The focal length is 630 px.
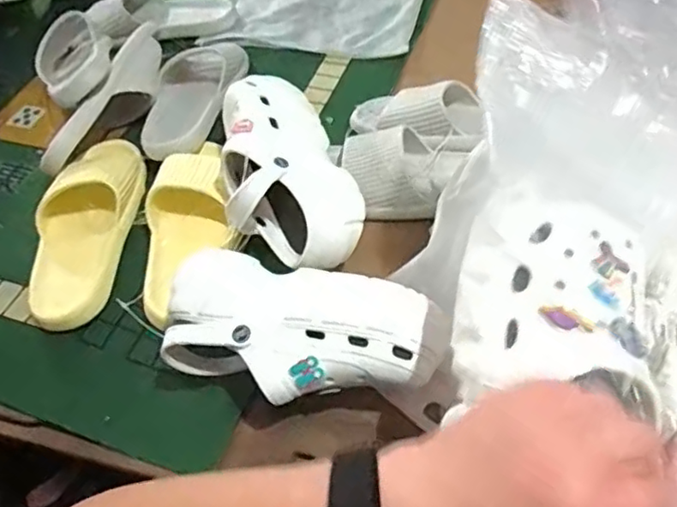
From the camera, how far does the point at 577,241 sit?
0.426 m

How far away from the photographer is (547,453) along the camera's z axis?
28.4 cm

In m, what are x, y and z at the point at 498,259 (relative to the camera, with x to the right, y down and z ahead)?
(0.110, 0.004, 0.434)

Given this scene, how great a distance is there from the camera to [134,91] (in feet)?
2.576

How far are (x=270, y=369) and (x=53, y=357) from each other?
24.9 cm

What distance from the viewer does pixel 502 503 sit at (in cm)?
28.7

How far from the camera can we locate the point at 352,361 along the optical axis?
517 millimetres

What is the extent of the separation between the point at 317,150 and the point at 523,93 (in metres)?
0.249

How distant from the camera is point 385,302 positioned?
1.725 feet

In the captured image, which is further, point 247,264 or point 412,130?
point 412,130

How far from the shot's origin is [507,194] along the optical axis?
1.473 feet

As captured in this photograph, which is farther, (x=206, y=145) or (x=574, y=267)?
(x=206, y=145)

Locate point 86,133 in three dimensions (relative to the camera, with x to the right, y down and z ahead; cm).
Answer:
(-29.7, -14.2, 74.5)

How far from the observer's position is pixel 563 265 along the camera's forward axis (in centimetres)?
41.8

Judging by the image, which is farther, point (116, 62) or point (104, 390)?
point (116, 62)

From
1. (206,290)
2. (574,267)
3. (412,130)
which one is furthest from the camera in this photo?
(412,130)

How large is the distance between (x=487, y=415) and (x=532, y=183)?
0.206 m

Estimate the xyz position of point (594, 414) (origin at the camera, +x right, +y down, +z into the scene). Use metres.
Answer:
(0.116, 0.073, 0.286)

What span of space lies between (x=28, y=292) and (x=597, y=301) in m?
0.554

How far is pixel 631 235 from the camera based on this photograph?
43.6 cm

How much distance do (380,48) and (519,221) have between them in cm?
52.7

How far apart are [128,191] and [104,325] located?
16.3cm

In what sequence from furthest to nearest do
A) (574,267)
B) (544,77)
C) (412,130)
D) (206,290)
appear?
(412,130) > (206,290) > (544,77) > (574,267)
